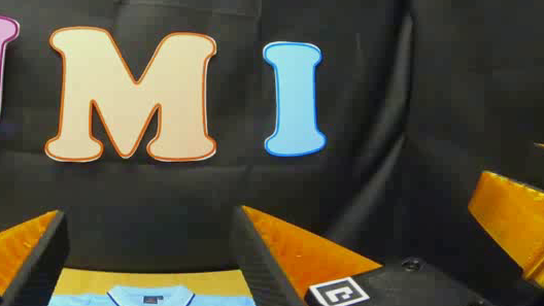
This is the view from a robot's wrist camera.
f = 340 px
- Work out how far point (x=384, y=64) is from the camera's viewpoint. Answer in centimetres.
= 83.6
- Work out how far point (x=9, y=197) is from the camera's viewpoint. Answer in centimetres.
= 50.8
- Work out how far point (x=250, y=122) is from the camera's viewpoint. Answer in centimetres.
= 69.4
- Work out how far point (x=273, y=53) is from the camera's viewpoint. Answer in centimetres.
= 69.4
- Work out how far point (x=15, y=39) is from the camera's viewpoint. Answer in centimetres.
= 45.6
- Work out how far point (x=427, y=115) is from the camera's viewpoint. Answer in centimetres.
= 81.0
